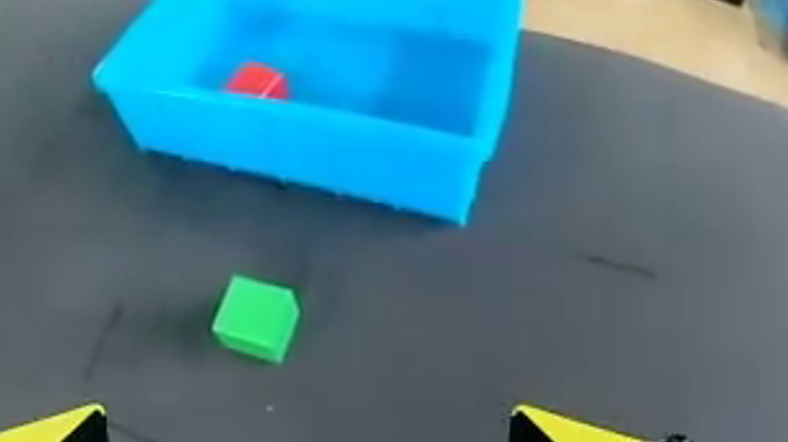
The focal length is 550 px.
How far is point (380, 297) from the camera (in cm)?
28.4
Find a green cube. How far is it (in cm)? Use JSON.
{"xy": [256, 323], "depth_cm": 25.4}
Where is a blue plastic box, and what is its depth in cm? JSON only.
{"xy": [388, 35], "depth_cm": 38.4}
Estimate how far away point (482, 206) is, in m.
0.30
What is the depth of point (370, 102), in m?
0.35
